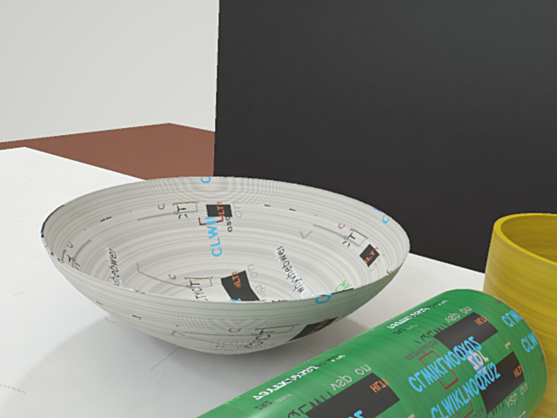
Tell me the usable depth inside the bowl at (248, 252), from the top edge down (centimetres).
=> 5.1
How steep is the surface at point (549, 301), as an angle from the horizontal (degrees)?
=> 89
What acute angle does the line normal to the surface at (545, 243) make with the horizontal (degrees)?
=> 1
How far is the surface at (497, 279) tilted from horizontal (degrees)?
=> 89
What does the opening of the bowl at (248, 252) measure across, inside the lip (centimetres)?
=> 16.7
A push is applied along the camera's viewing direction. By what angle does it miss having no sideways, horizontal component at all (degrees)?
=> 73
